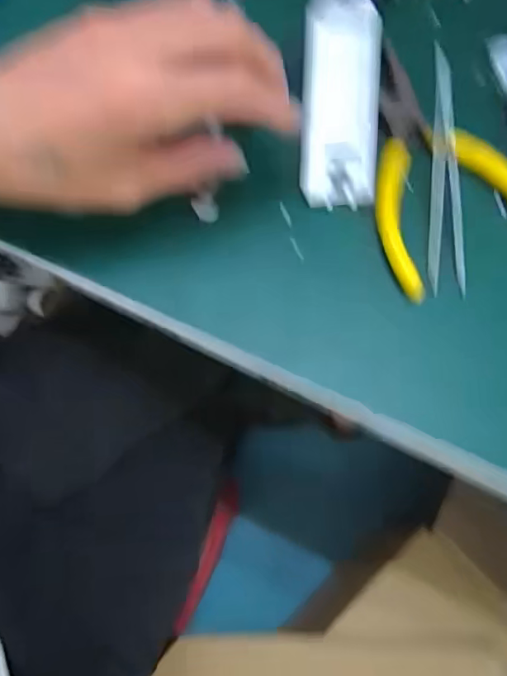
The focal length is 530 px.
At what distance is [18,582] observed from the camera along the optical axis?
0.368m

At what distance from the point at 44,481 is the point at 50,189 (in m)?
0.254

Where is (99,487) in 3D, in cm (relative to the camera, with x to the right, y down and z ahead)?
(-12.4, 12.0, 41.4)

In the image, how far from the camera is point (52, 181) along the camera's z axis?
0.235 metres

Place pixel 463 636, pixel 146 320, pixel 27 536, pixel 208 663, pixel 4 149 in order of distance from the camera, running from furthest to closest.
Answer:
pixel 208 663 > pixel 463 636 > pixel 27 536 > pixel 146 320 > pixel 4 149

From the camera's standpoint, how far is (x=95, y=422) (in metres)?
0.428

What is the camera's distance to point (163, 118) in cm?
22.6

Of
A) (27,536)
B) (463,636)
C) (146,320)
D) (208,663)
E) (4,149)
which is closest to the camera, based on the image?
(4,149)

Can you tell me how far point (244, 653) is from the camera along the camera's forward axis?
2.672 ft

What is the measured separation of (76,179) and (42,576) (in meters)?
0.291

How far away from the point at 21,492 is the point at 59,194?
257 millimetres

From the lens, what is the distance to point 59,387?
1.392ft

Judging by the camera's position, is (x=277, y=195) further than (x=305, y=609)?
No

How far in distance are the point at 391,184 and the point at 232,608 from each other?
32.65 inches

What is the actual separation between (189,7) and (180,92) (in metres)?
0.037

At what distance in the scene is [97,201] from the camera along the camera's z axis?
0.814ft

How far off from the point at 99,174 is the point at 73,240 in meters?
0.075

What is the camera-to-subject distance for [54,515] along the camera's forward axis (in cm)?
39.7

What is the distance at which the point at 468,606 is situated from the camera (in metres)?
0.611

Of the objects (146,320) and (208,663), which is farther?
(208,663)

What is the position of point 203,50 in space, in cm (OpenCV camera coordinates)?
(-2.1, -11.5, 22.0)

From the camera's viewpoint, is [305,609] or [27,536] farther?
[305,609]

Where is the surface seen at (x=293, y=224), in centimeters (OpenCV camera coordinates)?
(2.1, -6.2, 29.7)
